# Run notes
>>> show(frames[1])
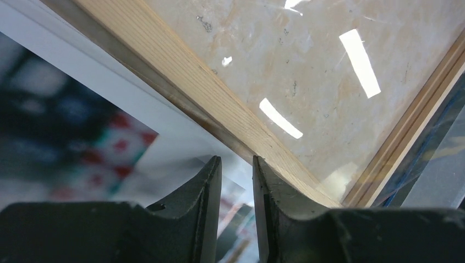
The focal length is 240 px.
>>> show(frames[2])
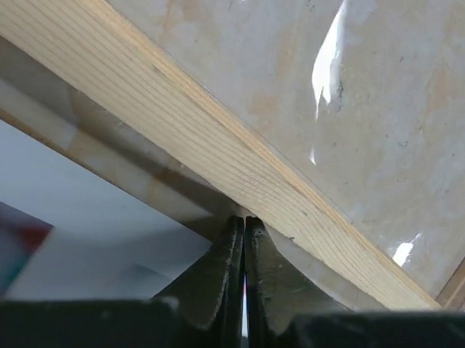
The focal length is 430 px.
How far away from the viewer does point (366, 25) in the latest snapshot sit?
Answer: 0.153 m from the camera.
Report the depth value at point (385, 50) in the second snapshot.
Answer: About 0.163 m from the camera.
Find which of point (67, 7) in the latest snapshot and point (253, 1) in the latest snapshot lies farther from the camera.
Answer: Point (253, 1) in the latest snapshot is further away.
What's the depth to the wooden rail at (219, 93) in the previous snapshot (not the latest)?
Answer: I'd say 0.121 m.
